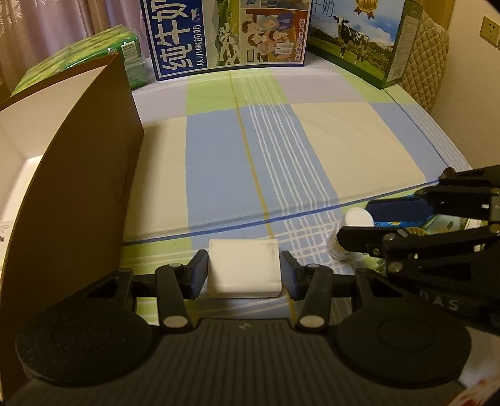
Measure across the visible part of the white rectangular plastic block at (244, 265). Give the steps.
Real span ≈ 4.2 cm
Opposite edges: (244, 239), (244, 298)
Span in the image = 298 − 239 = 59 px
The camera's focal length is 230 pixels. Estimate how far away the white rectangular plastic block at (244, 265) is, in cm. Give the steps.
Depth = focal length × real span / span in the image = 230 × 4.2 / 59 = 16.4 cm
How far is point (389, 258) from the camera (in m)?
0.101
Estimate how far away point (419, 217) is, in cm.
12.9
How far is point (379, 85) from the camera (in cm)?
35.8
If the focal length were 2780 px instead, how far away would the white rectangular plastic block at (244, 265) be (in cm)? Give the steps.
Depth = focal length × real span / span in the image = 2780 × 4.2 / 59 = 197.9 cm
